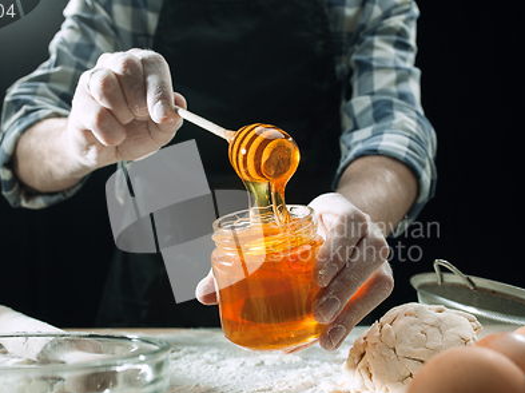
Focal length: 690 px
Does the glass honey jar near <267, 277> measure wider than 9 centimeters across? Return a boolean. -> false
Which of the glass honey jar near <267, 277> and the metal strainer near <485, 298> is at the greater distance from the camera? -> metal strainer
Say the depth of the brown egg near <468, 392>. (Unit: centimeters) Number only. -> 28.8
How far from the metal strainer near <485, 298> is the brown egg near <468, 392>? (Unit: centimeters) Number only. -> 36.6
